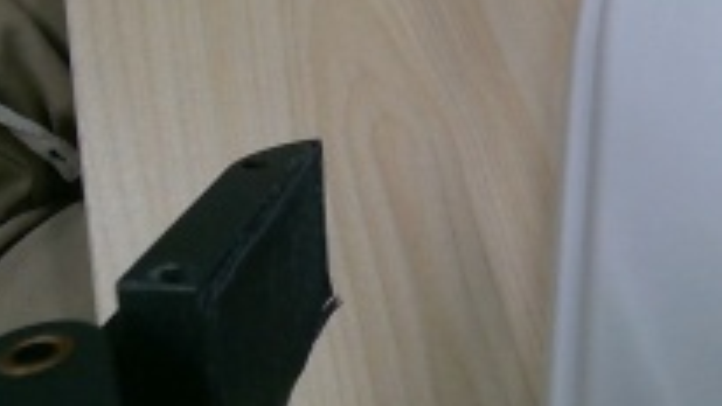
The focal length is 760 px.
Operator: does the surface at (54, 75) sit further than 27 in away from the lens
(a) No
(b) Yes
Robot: (a) No
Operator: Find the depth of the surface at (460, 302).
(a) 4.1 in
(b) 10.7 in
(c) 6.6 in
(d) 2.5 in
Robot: (c) 6.6 in
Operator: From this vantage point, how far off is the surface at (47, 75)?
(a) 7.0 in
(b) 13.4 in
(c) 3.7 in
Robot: (b) 13.4 in
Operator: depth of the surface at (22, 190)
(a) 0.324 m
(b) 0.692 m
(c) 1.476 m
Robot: (a) 0.324 m
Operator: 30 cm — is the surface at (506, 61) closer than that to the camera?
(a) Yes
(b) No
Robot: (a) Yes
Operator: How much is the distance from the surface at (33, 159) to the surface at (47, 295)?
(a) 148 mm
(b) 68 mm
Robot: (b) 68 mm
